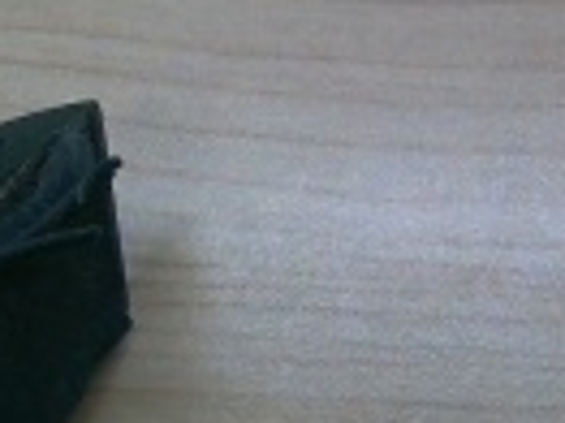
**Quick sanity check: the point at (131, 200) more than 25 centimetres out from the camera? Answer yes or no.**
no

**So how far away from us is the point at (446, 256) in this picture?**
That's 9.9 centimetres.

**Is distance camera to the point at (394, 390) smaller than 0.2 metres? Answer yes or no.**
yes

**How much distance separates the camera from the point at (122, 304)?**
The depth is 10.2 centimetres.

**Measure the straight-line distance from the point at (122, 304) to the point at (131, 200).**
It comes to 1.2 centimetres.

